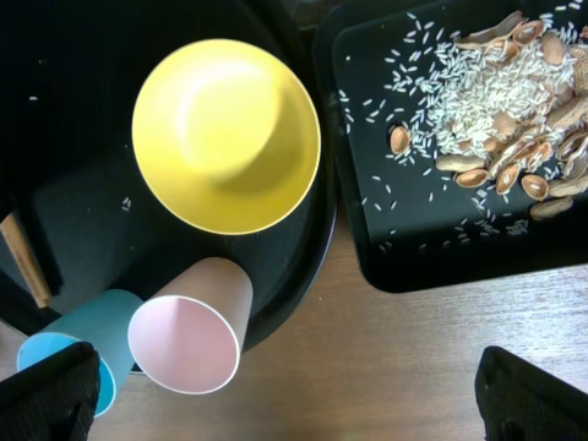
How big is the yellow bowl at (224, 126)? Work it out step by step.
Actual size ≈ 12.9 cm
Edge pixels: (156, 67), (296, 206)
Size in pixels = √((296 - 156)² + (206 - 67)²) = 197 px
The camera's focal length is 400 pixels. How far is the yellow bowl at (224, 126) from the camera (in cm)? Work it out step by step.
Distance from the camera = focal length · actual size / size in pixels = 400 · 12.9 / 197 = 26.2 cm
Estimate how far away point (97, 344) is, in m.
0.279
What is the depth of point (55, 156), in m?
0.319
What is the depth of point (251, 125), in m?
0.283
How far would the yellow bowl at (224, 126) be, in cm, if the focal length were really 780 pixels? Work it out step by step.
Distance from the camera = focal length · actual size / size in pixels = 780 · 12.9 / 197 = 51.1 cm
